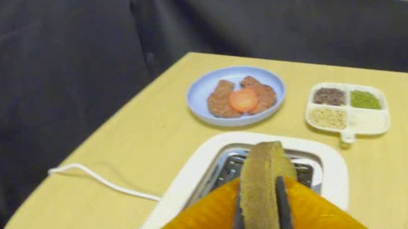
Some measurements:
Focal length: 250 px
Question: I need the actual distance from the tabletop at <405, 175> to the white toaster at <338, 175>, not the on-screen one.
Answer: ~24.6 centimetres

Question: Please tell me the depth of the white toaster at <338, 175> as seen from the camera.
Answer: ~15.2 centimetres

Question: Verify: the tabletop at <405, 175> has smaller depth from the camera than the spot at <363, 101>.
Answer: yes

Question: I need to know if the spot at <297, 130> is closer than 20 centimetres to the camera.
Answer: no

